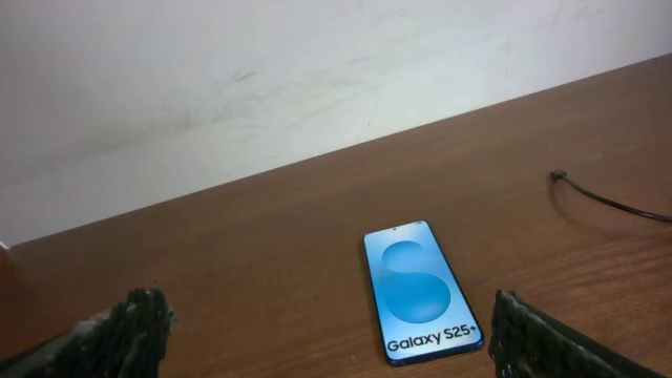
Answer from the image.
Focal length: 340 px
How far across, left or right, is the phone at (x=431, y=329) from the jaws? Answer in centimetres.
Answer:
About 7 centimetres to the right.
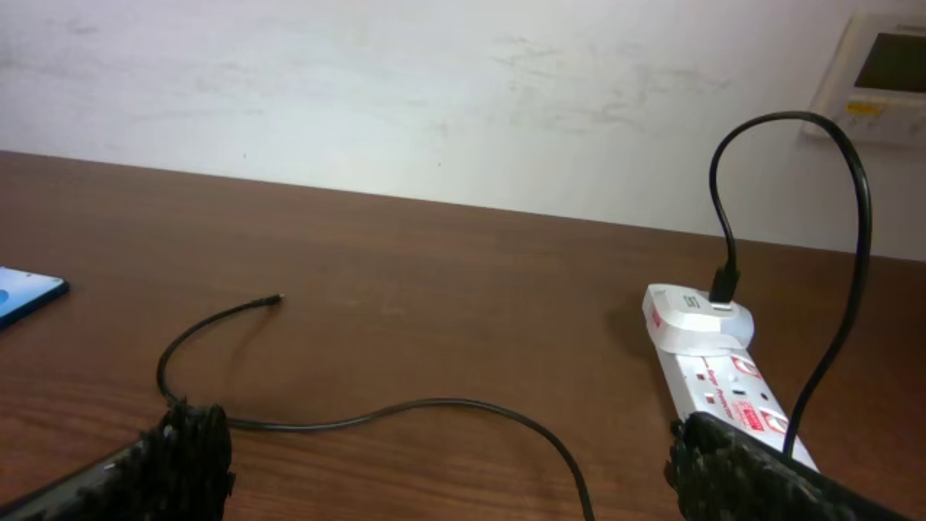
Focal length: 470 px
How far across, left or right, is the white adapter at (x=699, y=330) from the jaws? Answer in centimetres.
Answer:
About 17 centimetres to the right.
